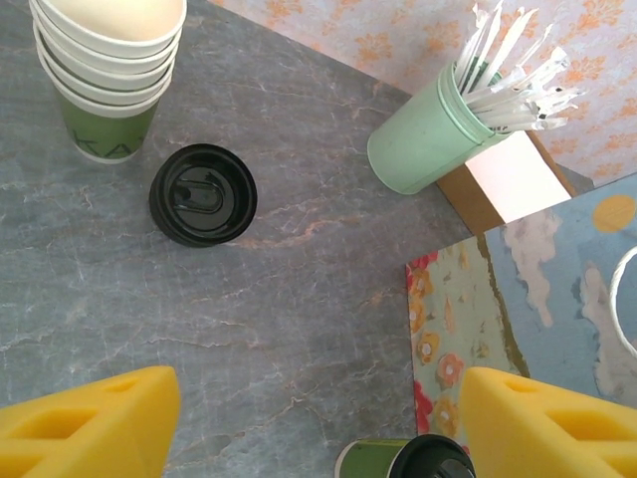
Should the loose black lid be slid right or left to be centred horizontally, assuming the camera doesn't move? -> right
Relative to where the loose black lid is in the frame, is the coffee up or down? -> down
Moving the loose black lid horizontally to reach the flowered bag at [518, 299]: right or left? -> right
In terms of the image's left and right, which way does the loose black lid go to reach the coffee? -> right
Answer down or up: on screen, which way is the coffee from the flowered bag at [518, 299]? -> down
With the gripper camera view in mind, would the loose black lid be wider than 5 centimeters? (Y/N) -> Y
